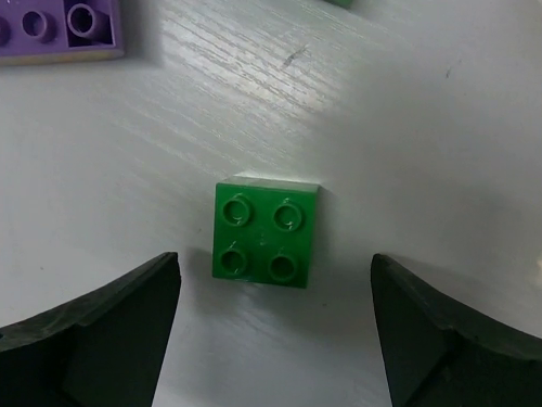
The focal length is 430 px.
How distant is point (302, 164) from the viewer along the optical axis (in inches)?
5.76

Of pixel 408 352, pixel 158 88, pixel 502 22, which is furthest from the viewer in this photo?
pixel 158 88

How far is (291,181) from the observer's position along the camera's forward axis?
5.82 inches

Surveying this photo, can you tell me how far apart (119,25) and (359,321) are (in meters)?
0.127

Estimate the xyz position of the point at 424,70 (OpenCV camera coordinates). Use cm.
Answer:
(4.9, -4.3, 13.4)

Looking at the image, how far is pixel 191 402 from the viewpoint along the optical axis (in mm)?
171

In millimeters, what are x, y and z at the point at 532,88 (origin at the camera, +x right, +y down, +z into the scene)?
(82, -36, 130)

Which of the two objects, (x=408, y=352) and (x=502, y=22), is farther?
(x=502, y=22)

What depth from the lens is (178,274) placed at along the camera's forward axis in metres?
0.152

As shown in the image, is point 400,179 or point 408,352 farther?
point 400,179

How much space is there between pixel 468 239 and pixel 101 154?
134 millimetres

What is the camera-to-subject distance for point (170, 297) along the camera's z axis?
14.2 cm

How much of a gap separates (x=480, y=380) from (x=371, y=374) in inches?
3.94

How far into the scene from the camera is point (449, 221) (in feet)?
0.463

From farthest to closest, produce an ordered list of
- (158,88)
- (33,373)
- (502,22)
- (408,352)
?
(158,88) > (502,22) > (408,352) > (33,373)

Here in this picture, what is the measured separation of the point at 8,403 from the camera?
0.063 metres

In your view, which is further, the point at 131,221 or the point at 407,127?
the point at 131,221

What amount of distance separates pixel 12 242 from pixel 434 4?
0.579ft

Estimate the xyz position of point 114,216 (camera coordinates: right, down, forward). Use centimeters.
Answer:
(-5.9, 0.5, 16.2)

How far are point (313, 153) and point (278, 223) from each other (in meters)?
0.027

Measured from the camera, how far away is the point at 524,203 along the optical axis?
136 millimetres

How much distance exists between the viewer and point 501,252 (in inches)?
5.51

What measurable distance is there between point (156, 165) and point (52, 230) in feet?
0.168
